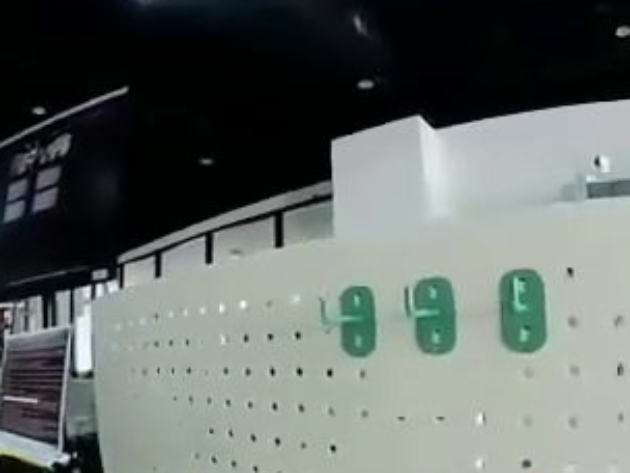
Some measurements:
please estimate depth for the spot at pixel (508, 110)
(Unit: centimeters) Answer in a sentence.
It's 282.2 cm away.
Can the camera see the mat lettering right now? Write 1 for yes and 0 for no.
0
